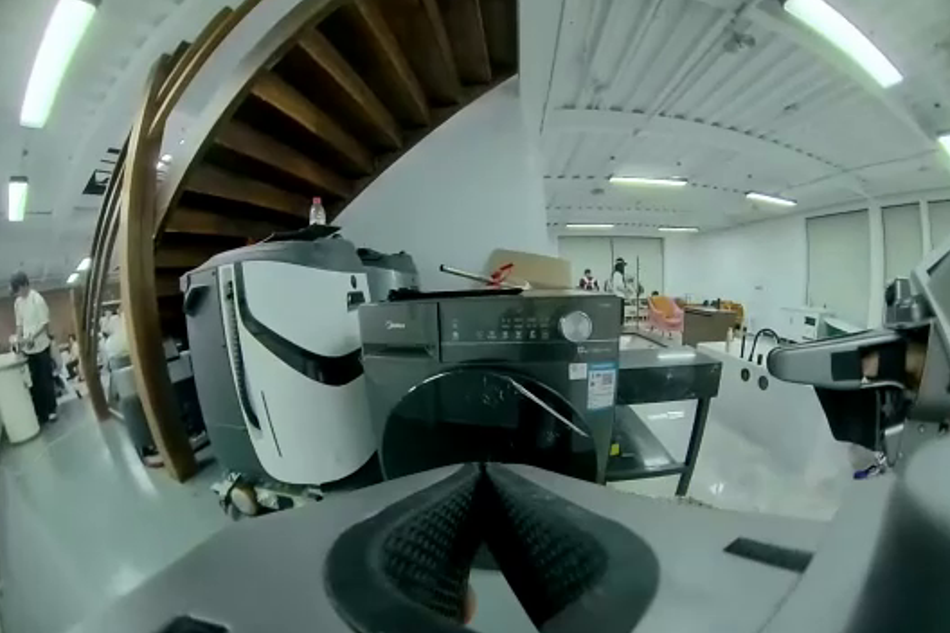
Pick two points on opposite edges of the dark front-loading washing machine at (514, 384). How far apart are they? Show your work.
Real span ≈ 60.2 cm
Edge pixels: (366, 382), (615, 386)
Span in the image = sqrt((615 - 366)^2 + (386 - 382)^2) = 249 px
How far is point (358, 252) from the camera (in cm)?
147.4
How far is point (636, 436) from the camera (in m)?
1.40
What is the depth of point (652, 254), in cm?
526.9
